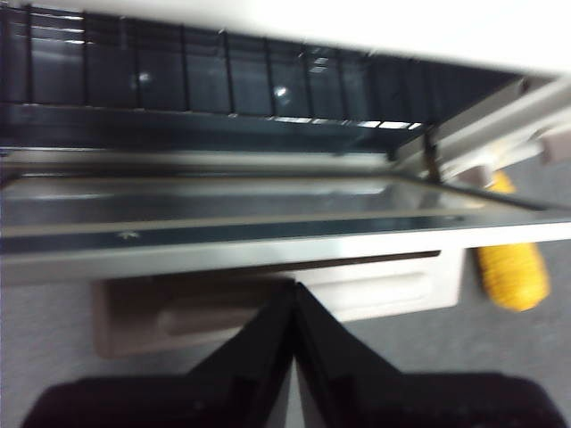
Sideways move to line up with the yellow corn-like cob @ (514, 272), please. Use millimetres.
right: 187

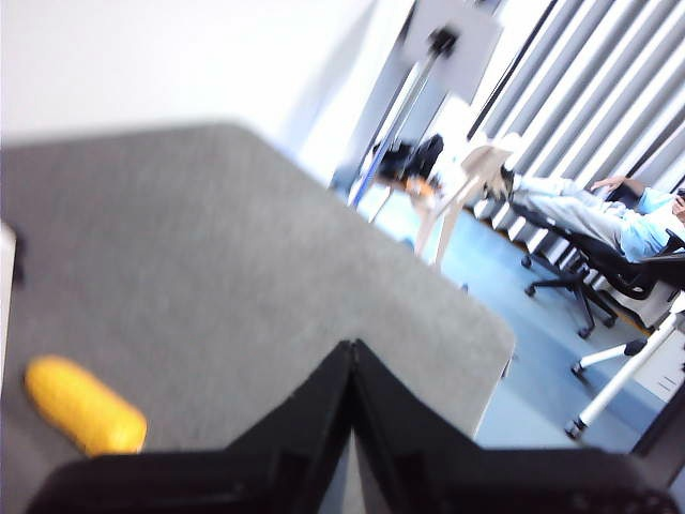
Sideways move to line up with the yellow corn cob @ (103, 423), please. Use millimetres.
left: 220

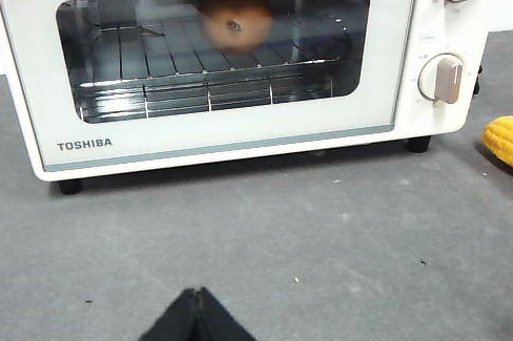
Sideways move to line up with the yellow corn cob @ (504, 133), please. Use millimetres.
right: 258

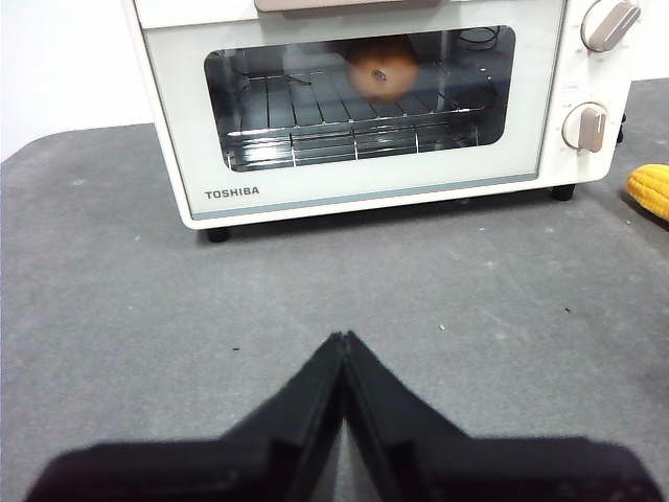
Sideways move to line up with the yellow corn cob @ (649, 180), please. Use millimetres.
right: 259

